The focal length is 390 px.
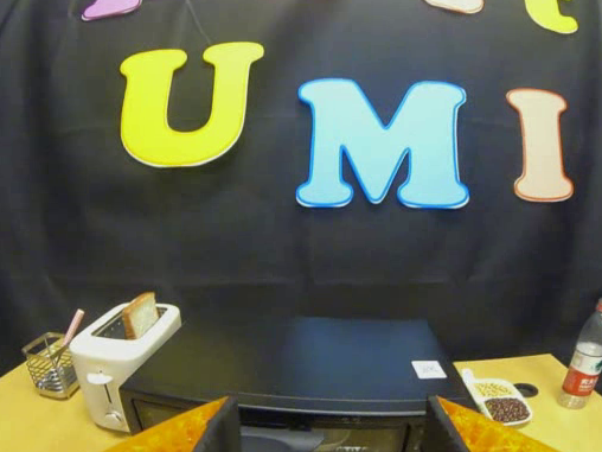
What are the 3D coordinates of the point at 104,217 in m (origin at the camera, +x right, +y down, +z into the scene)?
(-0.439, -0.029, 0.793)

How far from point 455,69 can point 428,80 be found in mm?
79

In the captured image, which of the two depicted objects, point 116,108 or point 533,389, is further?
point 116,108

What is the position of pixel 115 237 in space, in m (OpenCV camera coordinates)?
(-0.412, 0.022, 0.794)

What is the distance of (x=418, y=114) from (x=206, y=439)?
0.803 m

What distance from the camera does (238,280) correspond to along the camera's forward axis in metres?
0.795

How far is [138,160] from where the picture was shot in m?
0.792

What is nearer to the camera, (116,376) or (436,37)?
(116,376)

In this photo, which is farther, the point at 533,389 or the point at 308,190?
the point at 308,190

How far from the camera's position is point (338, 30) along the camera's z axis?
2.564ft

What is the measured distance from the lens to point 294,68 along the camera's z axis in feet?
2.583

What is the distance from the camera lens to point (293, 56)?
78.7 cm

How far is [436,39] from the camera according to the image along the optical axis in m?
0.773

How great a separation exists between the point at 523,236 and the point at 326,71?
0.602 m

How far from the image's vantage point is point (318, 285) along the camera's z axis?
791 millimetres

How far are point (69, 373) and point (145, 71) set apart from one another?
72.4cm

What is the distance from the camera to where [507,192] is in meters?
0.770

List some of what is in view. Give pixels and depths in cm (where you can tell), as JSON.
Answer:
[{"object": "small white dish", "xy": [500, 402], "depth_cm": 43.7}, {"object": "black toaster oven", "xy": [302, 383], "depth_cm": 32.6}, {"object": "white pop-up toaster", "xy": [119, 361], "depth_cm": 39.2}, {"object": "wire cup", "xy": [50, 367]}, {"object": "plastic bottle", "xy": [588, 352], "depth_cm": 43.0}]
